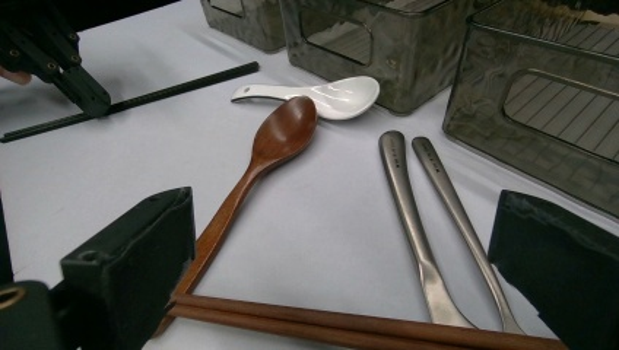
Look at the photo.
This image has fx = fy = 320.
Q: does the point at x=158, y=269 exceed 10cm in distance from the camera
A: No
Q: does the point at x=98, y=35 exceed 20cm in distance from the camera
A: Yes
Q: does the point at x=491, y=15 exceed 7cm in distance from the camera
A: Yes
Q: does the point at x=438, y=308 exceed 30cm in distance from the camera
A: No
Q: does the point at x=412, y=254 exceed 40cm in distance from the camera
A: No
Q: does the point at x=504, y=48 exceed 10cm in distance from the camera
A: Yes
